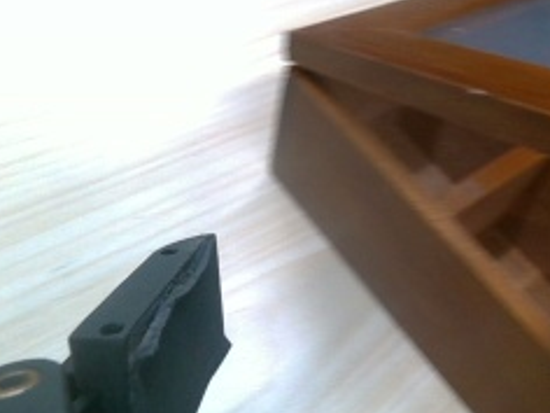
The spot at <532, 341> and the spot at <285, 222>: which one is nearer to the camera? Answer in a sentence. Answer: The spot at <532, 341> is the nearer one.
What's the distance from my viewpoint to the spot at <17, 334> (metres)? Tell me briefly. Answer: About 0.16 metres.
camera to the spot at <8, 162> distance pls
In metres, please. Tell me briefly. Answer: Looks like 0.19 metres.
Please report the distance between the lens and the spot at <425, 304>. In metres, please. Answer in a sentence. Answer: I'd say 0.16 metres.
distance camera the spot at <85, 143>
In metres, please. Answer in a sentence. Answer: It's about 0.20 metres away.
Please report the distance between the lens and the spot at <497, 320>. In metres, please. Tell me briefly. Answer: Somewhere near 0.13 metres.
